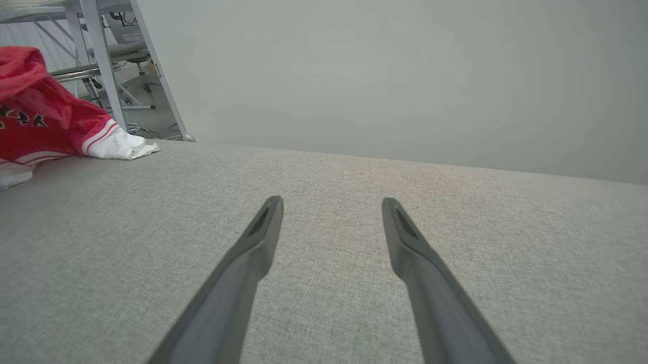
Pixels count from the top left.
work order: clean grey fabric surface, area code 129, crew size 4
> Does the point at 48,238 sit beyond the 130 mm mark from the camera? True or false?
true
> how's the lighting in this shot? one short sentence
the light is soft and even, with no harsh shadows.
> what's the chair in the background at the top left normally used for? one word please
sitting
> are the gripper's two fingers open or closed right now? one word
open
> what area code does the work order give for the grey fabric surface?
area code 129
